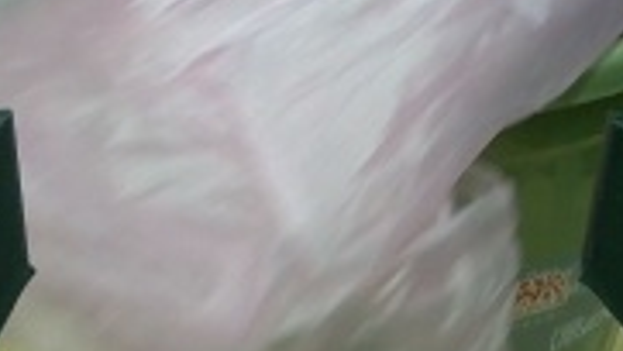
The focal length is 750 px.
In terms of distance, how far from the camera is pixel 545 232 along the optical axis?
0.723ft

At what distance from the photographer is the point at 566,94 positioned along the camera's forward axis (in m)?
0.183

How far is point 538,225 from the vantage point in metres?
0.217

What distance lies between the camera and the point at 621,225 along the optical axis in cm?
9.4

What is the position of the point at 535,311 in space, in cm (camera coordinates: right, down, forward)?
(7.0, 4.2, 24.3)

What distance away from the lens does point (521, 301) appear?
237mm

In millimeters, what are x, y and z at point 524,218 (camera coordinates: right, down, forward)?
(59, 12, 215)

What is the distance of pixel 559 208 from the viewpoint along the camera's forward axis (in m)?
0.216

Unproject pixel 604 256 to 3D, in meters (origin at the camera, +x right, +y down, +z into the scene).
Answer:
(0.037, 0.010, 0.099)

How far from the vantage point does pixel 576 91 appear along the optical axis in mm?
184

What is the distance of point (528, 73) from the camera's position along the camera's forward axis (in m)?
0.170

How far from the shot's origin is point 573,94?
18.4 centimetres
